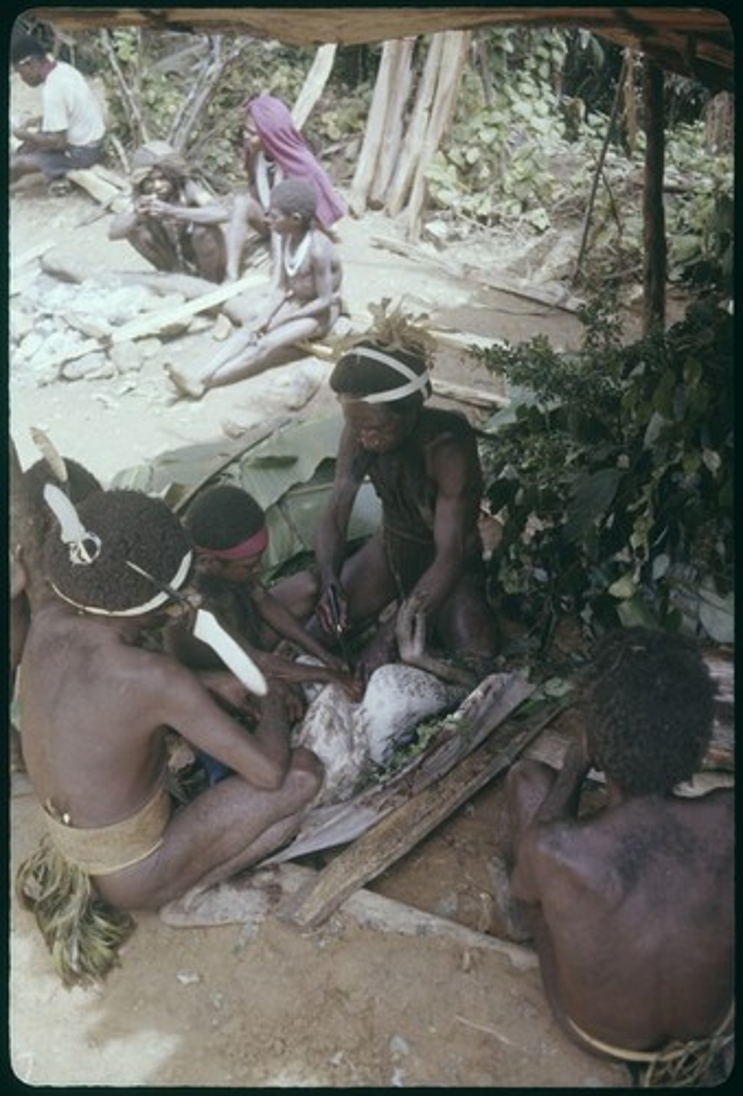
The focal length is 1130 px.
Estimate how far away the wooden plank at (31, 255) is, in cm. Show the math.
Endpoints: (9, 269), (53, 245)
Physical size ~ 36.1 cm
Apparent size = sqrt((53 - 9)**2 + (269 - 245)**2) = 50 px
Distance from the camera = focal length * physical size / apparent size = 1130 * 36.1 / 50 = 815.9 cm
